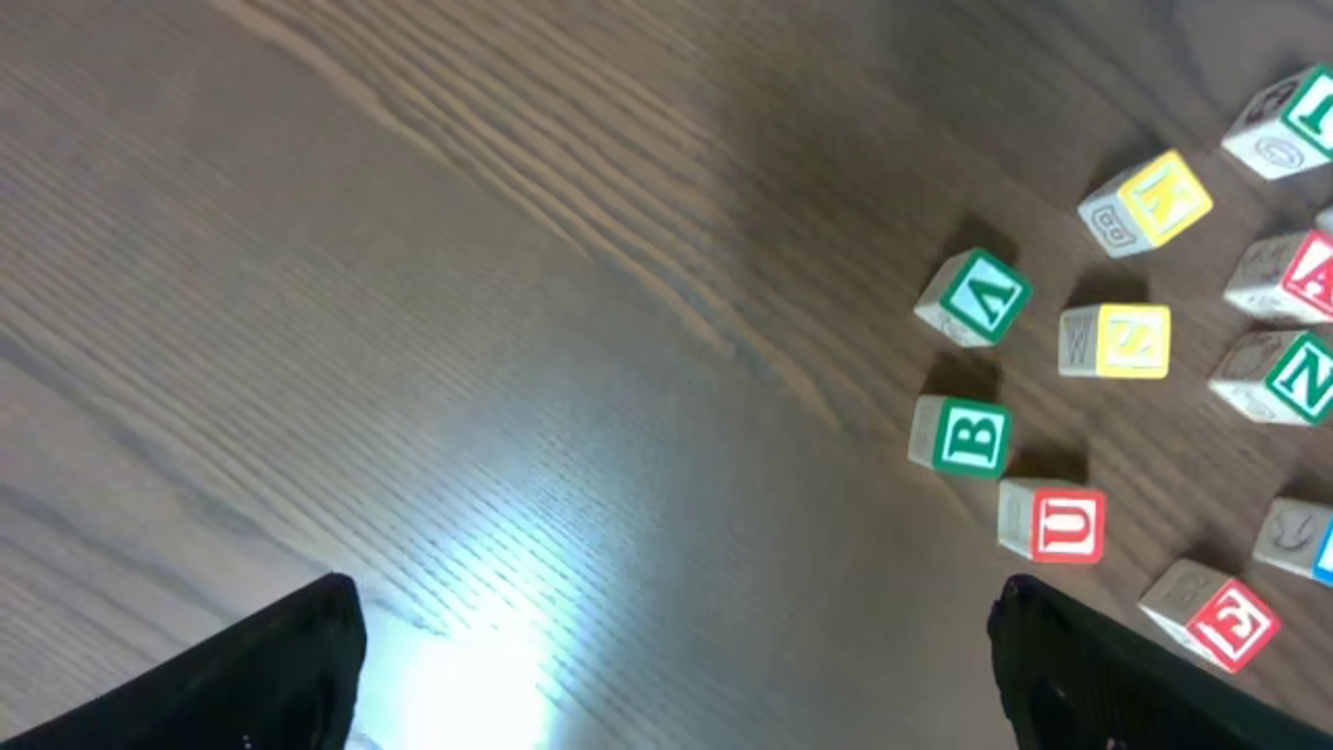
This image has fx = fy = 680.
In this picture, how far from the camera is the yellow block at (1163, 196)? 27.8 centimeters.
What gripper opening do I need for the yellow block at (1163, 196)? 3.0 centimeters.
